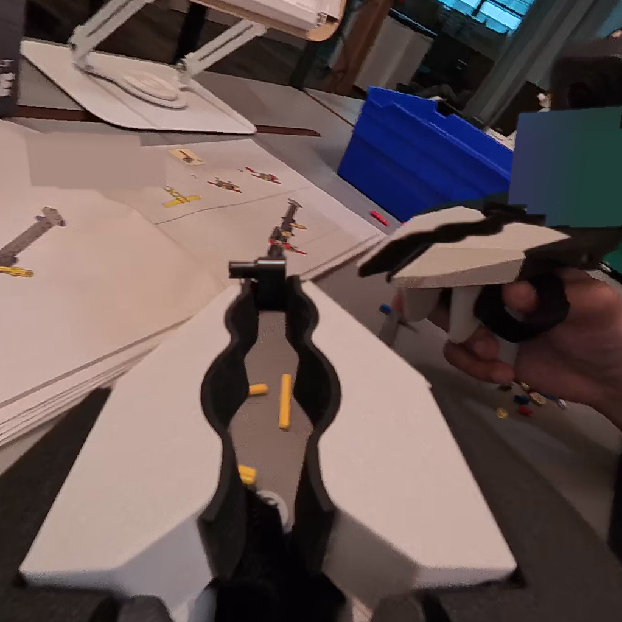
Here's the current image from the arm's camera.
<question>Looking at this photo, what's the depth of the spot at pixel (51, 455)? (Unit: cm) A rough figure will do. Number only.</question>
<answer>8</answer>
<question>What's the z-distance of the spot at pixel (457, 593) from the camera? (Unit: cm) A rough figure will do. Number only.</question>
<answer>6</answer>
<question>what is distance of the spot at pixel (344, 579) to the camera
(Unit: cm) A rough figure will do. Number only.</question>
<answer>7</answer>
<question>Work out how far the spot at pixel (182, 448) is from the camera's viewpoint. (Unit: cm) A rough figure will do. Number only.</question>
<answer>8</answer>
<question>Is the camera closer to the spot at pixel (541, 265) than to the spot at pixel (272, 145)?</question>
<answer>Yep.</answer>
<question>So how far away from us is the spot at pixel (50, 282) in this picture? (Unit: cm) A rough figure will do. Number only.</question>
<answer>24</answer>
